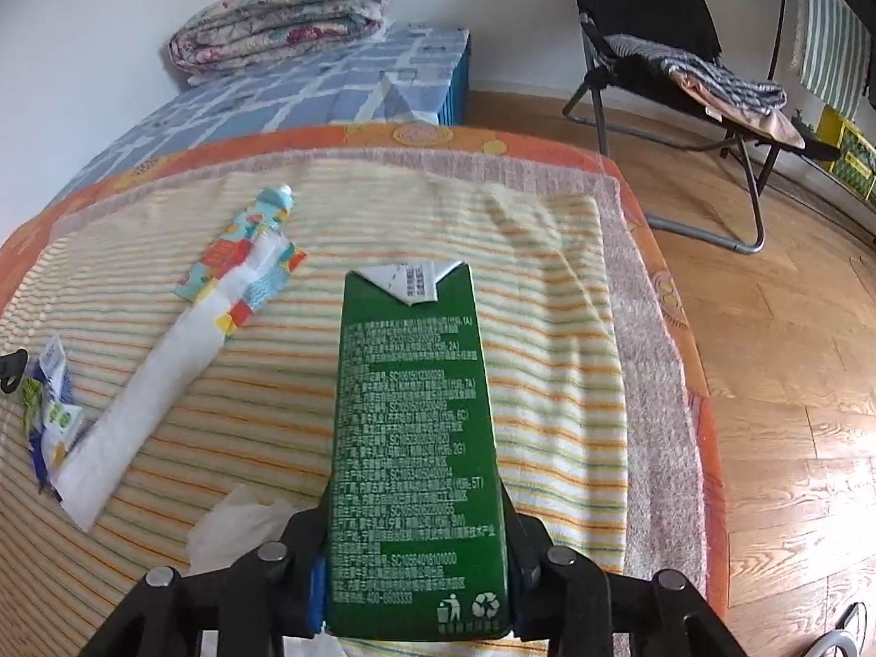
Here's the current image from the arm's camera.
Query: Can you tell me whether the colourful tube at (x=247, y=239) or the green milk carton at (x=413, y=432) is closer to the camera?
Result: green milk carton
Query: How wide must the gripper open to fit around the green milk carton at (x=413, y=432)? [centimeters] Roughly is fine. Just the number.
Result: 4
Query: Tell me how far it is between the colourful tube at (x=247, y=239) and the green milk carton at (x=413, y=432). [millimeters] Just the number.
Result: 177
